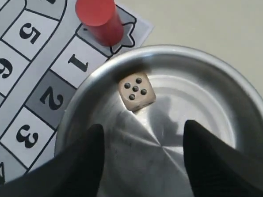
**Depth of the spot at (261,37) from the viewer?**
About 22.3 centimeters from the camera.

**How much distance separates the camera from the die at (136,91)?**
It's about 19.9 centimeters away.

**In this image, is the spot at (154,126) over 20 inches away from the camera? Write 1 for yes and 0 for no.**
0

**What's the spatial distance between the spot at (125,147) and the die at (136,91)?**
~6.2 centimeters

